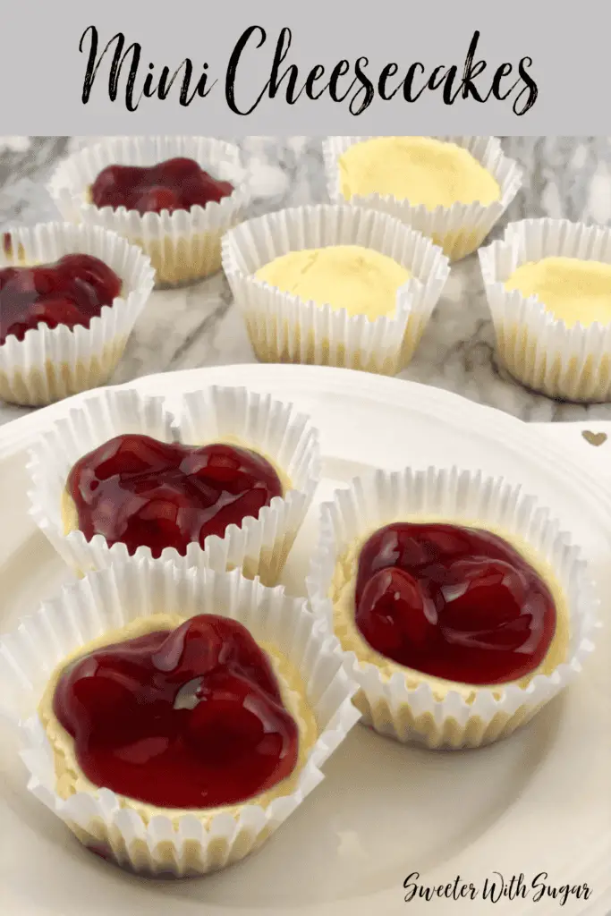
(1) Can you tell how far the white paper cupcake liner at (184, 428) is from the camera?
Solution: About 14.6 in
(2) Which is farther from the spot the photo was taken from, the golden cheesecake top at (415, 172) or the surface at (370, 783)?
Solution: The golden cheesecake top at (415, 172)
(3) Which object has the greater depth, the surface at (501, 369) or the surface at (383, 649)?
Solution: The surface at (501, 369)
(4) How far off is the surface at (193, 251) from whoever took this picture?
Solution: About 19.2 in
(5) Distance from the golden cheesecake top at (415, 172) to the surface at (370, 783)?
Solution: About 10.0 in
